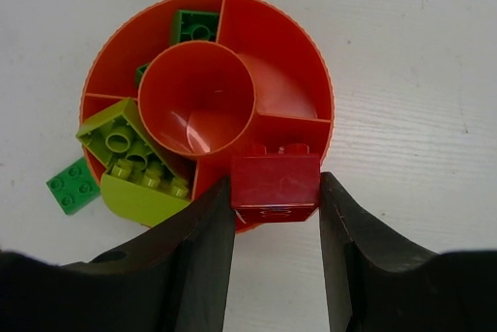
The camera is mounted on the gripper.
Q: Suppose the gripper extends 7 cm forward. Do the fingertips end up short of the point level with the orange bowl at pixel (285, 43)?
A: Yes
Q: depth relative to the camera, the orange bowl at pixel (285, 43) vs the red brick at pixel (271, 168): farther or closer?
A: Farther
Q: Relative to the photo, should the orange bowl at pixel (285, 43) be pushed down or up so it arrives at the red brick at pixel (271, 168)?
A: Down
